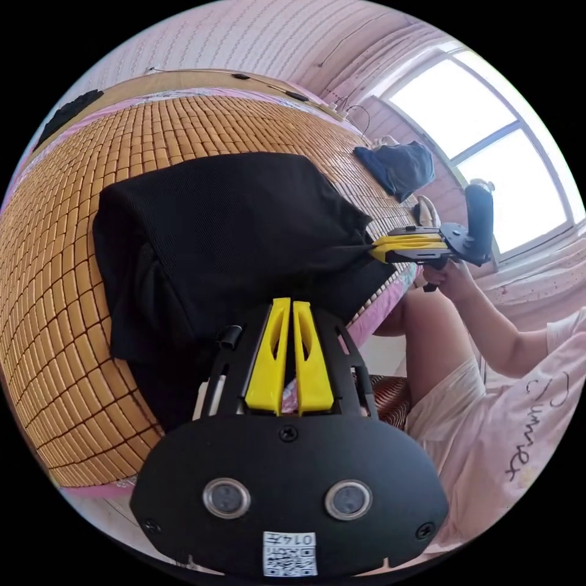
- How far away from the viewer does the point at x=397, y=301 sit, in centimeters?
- approx. 42.9cm
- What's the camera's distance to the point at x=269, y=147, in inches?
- approx. 12.8in
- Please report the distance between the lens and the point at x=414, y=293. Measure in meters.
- approx. 0.472m
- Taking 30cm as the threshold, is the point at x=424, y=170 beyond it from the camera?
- yes
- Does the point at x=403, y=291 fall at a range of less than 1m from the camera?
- yes
